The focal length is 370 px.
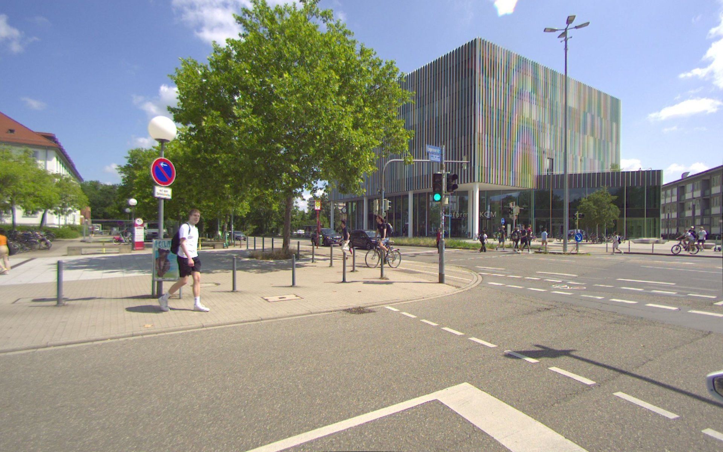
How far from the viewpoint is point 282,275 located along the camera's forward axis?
37.8ft

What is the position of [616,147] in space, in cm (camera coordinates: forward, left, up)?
(7759, -5280, 1636)

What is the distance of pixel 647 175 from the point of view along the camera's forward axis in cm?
5503

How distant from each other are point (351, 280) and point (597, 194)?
39.5 m

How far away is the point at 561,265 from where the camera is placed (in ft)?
50.0

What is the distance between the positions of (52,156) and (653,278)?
62.7 metres

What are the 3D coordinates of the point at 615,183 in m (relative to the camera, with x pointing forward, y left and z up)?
(56.66, -38.47, 6.68)

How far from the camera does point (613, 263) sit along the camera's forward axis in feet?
52.6

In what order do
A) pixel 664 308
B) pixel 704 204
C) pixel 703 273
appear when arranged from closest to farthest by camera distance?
pixel 664 308 → pixel 703 273 → pixel 704 204

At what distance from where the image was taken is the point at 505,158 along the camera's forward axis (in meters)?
57.0

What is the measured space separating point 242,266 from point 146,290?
4.92 m

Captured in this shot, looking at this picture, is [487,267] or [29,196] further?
[29,196]

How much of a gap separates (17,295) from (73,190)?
1365 inches

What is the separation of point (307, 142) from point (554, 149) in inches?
2450

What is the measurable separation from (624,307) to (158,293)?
897 centimetres

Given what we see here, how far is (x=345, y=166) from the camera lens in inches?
576

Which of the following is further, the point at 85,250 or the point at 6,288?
the point at 85,250

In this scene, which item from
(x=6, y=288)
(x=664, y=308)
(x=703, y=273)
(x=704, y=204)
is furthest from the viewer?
(x=704, y=204)

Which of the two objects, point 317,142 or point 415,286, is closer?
point 415,286

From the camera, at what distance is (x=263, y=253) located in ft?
58.0

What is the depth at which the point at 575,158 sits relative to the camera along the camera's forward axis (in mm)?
68423

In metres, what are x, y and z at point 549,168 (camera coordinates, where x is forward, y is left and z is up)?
(64.01, -31.90, 10.06)

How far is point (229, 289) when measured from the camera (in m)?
8.75
